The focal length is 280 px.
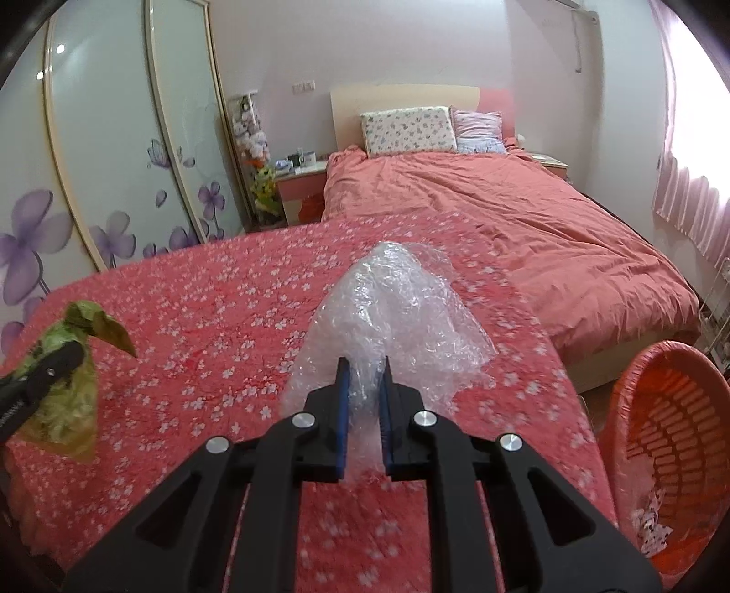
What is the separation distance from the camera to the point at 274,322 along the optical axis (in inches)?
10.25

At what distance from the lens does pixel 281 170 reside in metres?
1.897

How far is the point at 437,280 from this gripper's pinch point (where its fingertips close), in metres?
0.067

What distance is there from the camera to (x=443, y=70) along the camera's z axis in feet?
5.322

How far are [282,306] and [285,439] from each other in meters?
0.220

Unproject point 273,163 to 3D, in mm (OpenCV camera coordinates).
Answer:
(-759, -1139, 2082)

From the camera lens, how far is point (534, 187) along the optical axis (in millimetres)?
1220

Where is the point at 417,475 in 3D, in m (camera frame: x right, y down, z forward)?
(0.015, 0.049, 0.065)

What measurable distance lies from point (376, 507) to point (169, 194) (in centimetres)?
176.2

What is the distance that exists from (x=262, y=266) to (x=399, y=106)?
2.053 metres

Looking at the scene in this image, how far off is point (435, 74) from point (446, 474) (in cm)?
249.1

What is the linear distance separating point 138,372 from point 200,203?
173.8cm

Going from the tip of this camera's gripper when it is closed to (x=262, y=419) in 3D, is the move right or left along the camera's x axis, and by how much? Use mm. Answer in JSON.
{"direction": "left", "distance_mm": 75}

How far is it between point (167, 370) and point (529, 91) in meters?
2.919

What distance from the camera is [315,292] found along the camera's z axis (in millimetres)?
288

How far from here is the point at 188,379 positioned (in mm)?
212

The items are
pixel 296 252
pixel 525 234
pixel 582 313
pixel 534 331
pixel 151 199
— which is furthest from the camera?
pixel 151 199

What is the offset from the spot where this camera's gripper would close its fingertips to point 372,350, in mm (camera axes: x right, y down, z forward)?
(3, -14, -7)

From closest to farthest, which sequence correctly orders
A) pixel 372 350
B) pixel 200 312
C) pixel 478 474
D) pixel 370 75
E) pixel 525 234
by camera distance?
pixel 478 474, pixel 372 350, pixel 200 312, pixel 525 234, pixel 370 75

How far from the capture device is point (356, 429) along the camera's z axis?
12.1 cm

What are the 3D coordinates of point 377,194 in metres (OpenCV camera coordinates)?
(0.063, -0.482, 1.230)

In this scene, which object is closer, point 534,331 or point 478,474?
point 478,474

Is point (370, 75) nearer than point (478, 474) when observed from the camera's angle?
No

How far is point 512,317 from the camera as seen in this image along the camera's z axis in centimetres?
22.9

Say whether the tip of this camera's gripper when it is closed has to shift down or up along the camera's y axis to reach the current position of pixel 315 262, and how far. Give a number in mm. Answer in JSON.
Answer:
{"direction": "up", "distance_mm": 80}

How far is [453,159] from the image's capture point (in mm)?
1649

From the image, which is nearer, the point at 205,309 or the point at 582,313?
the point at 205,309
